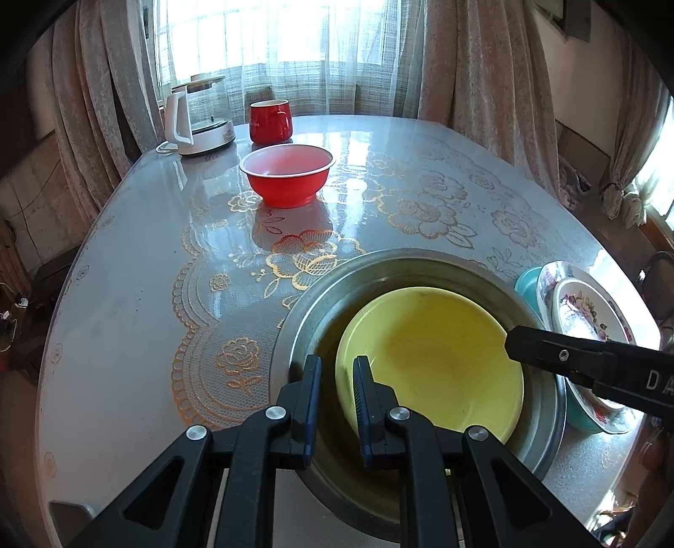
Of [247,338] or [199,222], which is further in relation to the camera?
[199,222]

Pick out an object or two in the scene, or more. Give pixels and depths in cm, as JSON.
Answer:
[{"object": "steel basin", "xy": [295, 333], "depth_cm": 12.9}]

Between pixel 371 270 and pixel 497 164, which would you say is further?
pixel 497 164

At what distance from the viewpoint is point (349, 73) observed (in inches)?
29.39

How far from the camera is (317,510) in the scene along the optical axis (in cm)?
11.1

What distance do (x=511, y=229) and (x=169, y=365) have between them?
436mm

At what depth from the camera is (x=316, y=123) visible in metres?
0.57

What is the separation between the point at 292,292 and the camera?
213 millimetres

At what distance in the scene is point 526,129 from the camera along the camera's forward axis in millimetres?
786

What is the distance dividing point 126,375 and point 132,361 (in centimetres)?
1.4

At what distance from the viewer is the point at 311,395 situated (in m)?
0.09

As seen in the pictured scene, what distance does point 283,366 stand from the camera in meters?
0.12

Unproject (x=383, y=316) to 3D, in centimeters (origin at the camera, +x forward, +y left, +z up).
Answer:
(15.5, -3.0, -1.4)

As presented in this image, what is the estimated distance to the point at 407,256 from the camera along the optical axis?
0.545ft

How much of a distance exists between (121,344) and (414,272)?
0.810 feet

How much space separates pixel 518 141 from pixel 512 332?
1.28 metres

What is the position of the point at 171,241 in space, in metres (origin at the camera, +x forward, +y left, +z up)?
(0.251, 0.188, 0.061)

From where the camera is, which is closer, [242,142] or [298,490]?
[298,490]
